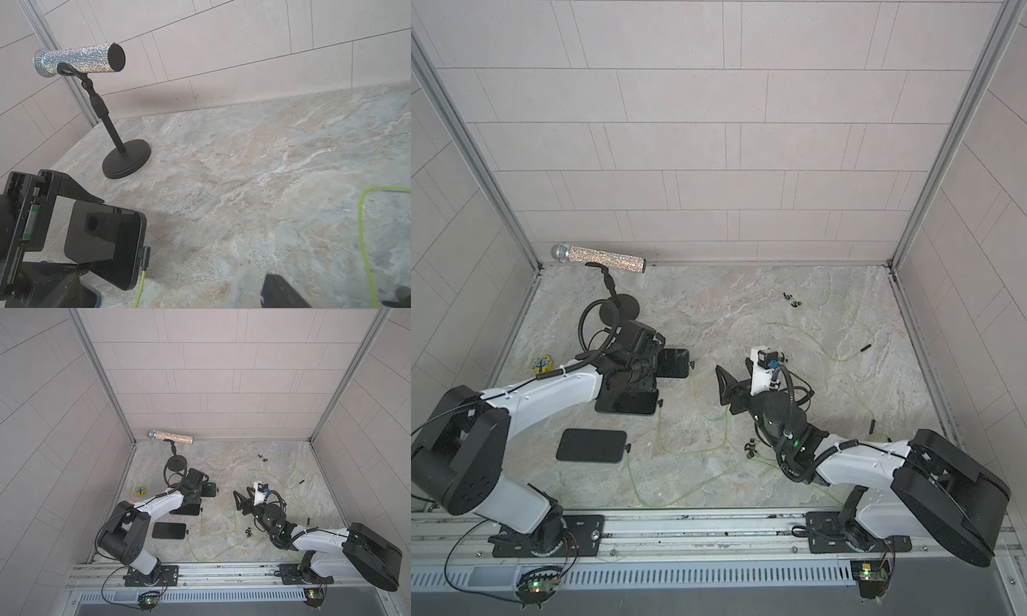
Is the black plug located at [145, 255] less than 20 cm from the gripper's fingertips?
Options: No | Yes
Yes

